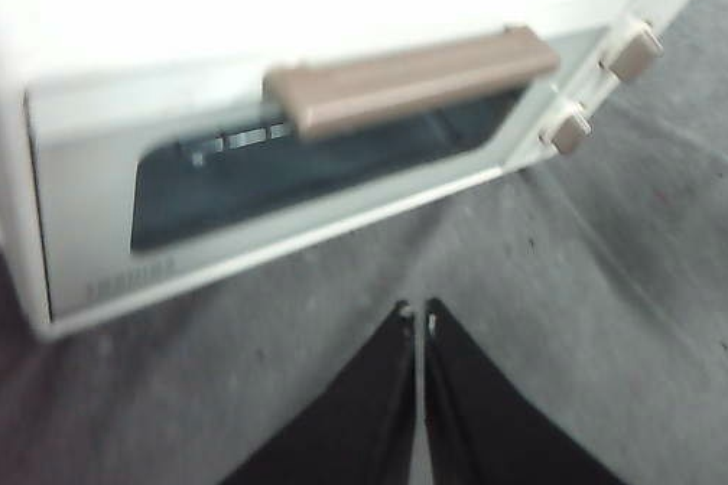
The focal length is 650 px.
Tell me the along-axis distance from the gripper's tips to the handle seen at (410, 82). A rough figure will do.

0.13 meters.

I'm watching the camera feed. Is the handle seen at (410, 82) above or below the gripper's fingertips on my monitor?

Above.

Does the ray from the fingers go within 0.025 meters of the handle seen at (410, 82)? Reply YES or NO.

YES.

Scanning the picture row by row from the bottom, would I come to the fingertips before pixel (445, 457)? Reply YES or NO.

NO.

